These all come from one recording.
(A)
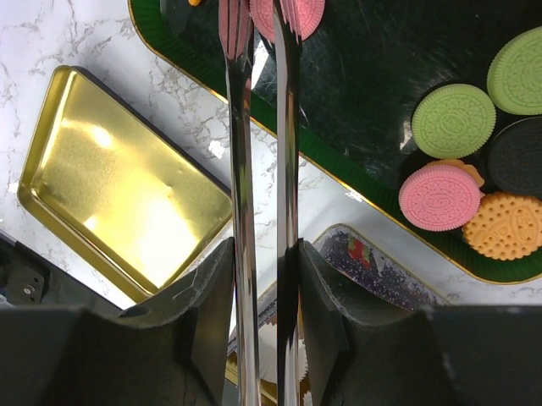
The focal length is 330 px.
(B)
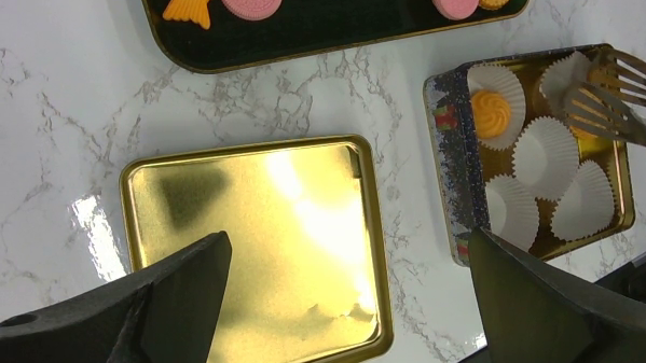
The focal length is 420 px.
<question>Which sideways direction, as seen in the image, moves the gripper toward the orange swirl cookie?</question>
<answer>right</answer>
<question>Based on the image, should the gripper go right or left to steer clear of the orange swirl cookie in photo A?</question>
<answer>left</answer>
